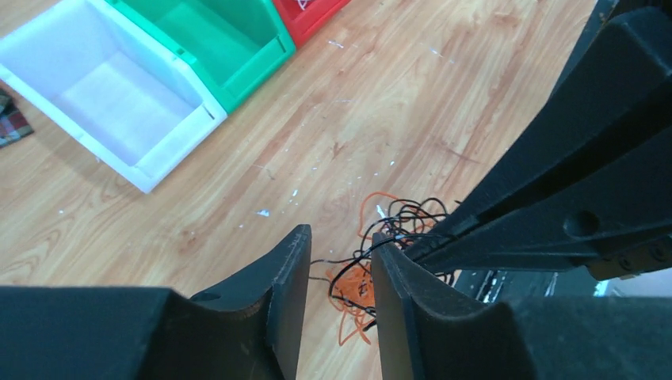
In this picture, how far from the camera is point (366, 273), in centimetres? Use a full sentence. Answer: Point (366, 273) is at a depth of 37 cm.
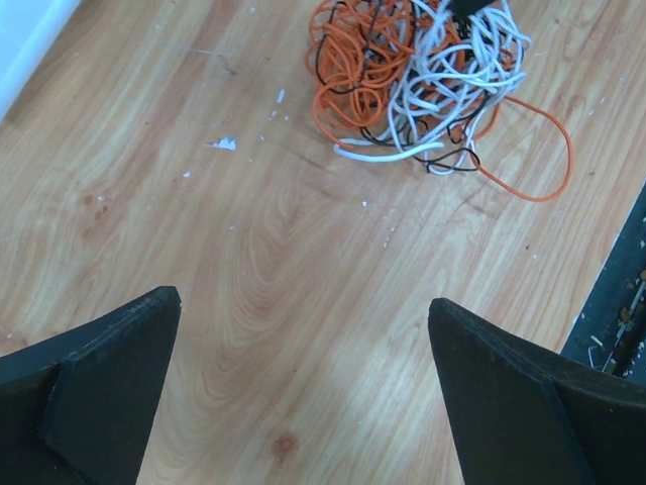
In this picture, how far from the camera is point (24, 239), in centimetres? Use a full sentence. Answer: Point (24, 239) is at a depth of 24 cm.
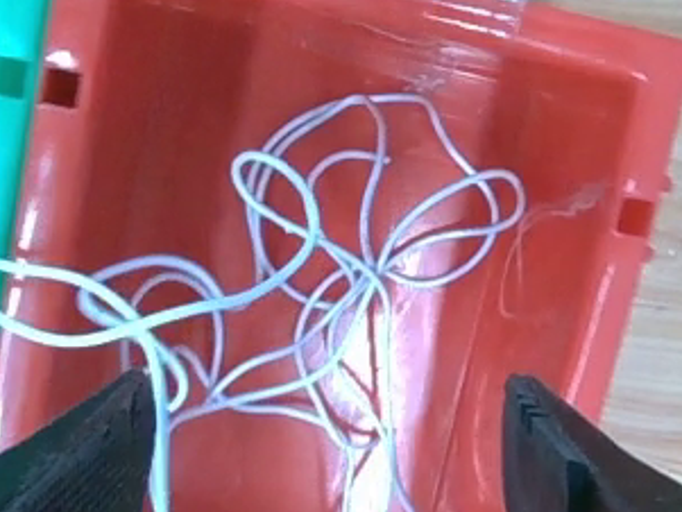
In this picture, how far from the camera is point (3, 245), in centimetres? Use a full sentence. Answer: Point (3, 245) is at a depth of 18 cm.
